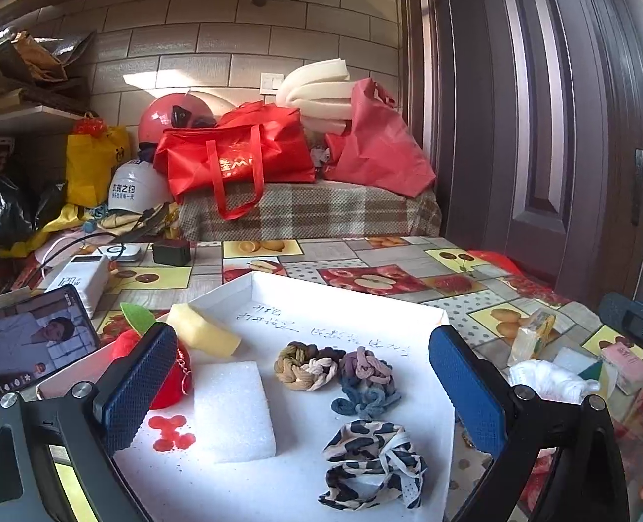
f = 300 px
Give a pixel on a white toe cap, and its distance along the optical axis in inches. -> Not in this picture
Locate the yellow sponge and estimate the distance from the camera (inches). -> (203, 329), 9.2 inches
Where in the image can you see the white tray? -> (346, 297)
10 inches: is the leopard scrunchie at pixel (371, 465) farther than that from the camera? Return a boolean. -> False
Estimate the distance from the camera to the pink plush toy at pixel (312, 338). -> No pink plush toy visible
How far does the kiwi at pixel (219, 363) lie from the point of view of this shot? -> No kiwi in this image
